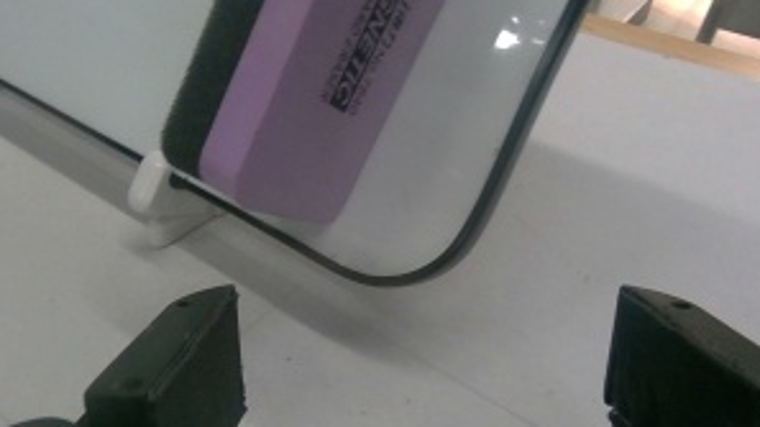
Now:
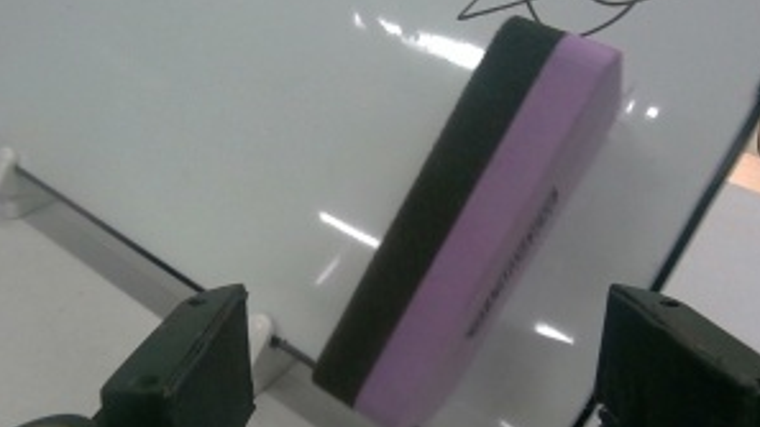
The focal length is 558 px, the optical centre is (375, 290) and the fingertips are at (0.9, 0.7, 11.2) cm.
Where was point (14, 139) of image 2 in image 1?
out of view
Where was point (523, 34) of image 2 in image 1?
out of view
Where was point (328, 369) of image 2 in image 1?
[174, 136]
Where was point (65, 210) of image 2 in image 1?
[3, 98]
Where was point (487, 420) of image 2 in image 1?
[380, 231]
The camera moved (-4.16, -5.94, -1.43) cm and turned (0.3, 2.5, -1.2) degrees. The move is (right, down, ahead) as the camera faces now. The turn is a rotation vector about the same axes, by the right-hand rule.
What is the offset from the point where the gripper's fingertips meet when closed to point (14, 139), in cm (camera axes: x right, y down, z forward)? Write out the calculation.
Same point in image 1: out of view, so can't triangulate
Depth by eye ≈ 27.1 cm
Right of the camera ≈ -17.7 cm
Down from the camera ≈ -7.4 cm
Offset = (right, down, depth) − fingertips = (-17.7, -7.4, 27.1) − (0.9, 0.7, 11.2) = (-18.6, -8.1, 15.9) cm
Is that point where the fingertips would close? no
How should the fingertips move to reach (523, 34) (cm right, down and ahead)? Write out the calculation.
Same point in image 1: out of view, so can't triangulate
Depth by eye ≈ 13.3 cm
Right of the camera = (x − centre x) × depth ÷ focal length = (523 − 375) × 13.3 ÷ 558 = 3.5 cm
Down from the camera = (y − centre y) × depth ÷ focal length = (34 − 290) × 13.3 ÷ 558 = -6.1 cm
Offset = (right, down, depth) − fingertips = (3.5, -6.1, 13.3) − (0.9, 0.7, 11.2) = (2.6, -6.8, 2.1) cm
Is that point where the fingertips would close? no
